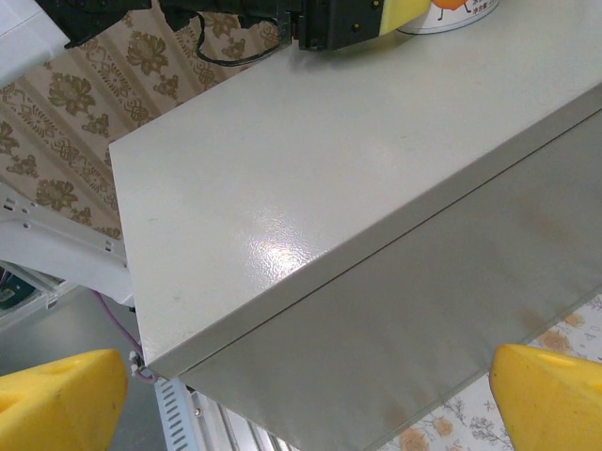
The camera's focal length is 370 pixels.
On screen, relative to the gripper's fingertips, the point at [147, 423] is lower.
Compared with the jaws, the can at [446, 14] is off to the right.
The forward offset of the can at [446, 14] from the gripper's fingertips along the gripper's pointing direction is 20.8 cm.
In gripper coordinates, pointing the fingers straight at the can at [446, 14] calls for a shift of 9.5 cm to the right and 9.7 cm up.
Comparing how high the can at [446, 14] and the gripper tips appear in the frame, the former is higher.
